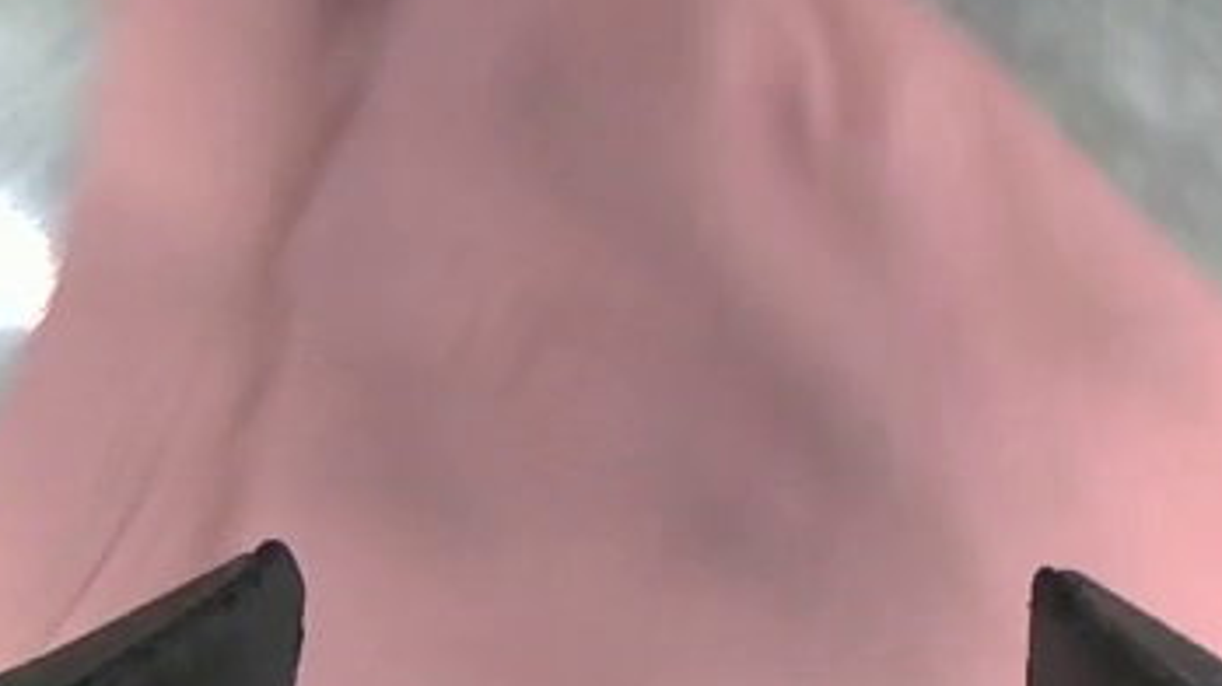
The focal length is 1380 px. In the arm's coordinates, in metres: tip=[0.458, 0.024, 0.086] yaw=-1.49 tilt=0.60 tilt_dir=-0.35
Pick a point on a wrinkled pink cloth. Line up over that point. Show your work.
Wrinkled pink cloth: pixel (572, 260)
Where the gripper would land: (564, 408)
Error right in the picture ≈ 0.002 m
Error up in the picture ≈ 0.023 m
Picture right, in the arm's axes = (cos(yaw), sin(yaw)) = (cos(-1.49), sin(-1.49)) = (0.081, -0.997)
Picture up, in the arm's axes = (-sin(yaw), cos(yaw)) = (0.997, 0.081)
Move = error right · picture right + error up · picture up = 0.002 · (0.081, -0.997) + 0.023 · (0.997, 0.081) = (0.023, 0.000) m
Target = tip + move = (0.458, 0.024) + (0.023, 0.000) = (0.481, 0.024) m
Distance to move = √(0.023² + 0.000²) = 0.023 m
Lined up already (within 0.02 m)? 0.023 ≥ 0.02, so no
